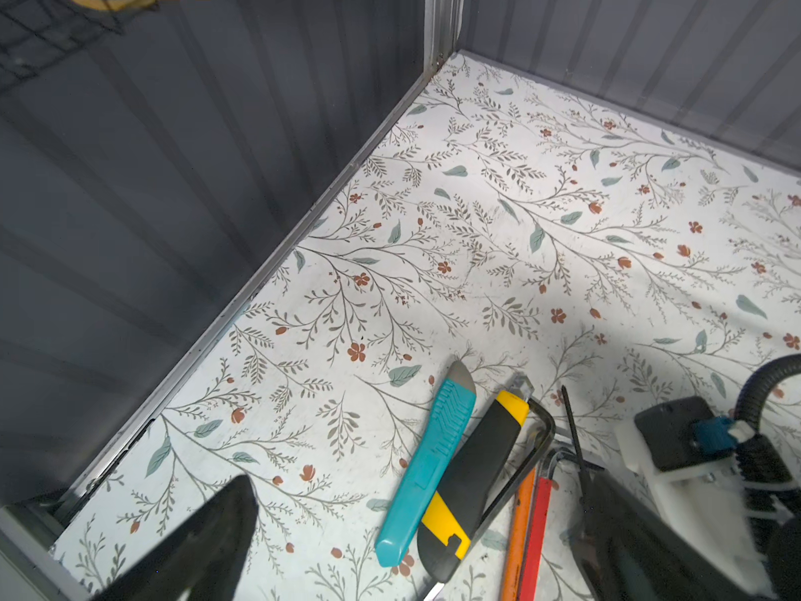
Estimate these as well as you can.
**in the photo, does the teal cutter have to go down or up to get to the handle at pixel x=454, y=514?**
Down.

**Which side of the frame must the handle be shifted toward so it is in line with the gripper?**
Left.

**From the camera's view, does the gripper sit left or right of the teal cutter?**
Left.

